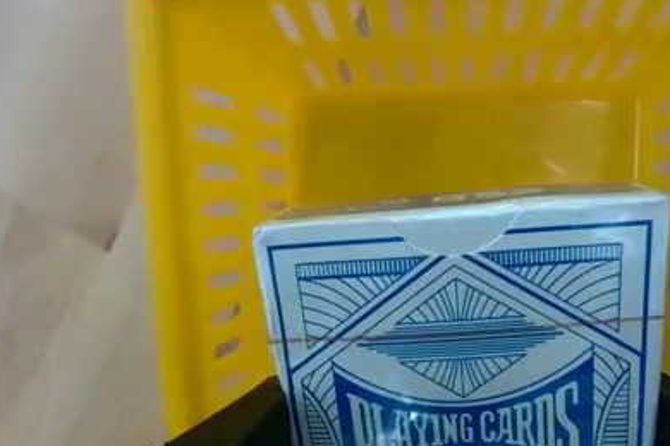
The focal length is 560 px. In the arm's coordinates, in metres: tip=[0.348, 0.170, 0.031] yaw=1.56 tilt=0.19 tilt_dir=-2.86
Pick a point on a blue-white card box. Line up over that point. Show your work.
Blue-white card box: pixel (466, 304)
Spot straight below the gripper: (460, 397)
Error right in the image ≈ 0.000 m
Error up in the image ≈ 0.022 m
Image right, in the arm's axes = (cos(yaw), sin(yaw)) = (cos(1.56), sin(1.56)) = (0.011, 1.000)
Image up, in the arm's axes = (-sin(yaw), cos(yaw)) = (-1.000, 0.011)
Move = error right × image right + error up × image up = 0.000 × (0.011, 1.000) + 0.022 × (-1.000, 0.011) = (-0.022, 0.000) m
Target = tip + move = (0.348, 0.170) + (-0.022, 0.000) = (0.326, 0.170) m
Length of the move = √((-0.022)² + 0.000²) = 0.022 m
Lined up already (within 0.02 m)? 0.022 ≥ 0.02, so no
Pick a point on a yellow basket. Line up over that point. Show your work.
Yellow basket: pixel (328, 95)
Spot straight below the gripper: (460, 397)
Error right in the image ≈ -0.032 m
Error up in the image ≈ 0.065 m
Image right, in the arm's axes = (cos(yaw), sin(yaw)) = (cos(1.56), sin(1.56)) = (0.011, 1.000)
Image up, in the arm's axes = (-sin(yaw), cos(yaw)) = (-1.000, 0.011)
Move = error right × image right + error up × image up = -0.032 × (0.011, 1.000) + 0.065 × (-1.000, 0.011) = (-0.065, -0.031) m
Target = tip + move = (0.348, 0.170) + (-0.065, -0.031) = (0.283, 0.139) m
Length of the move = √((-0.065)² + (-0.031)²) = 0.072 m
Lined up already (within 0.02 m)? 0.072 ≥ 0.02, so no
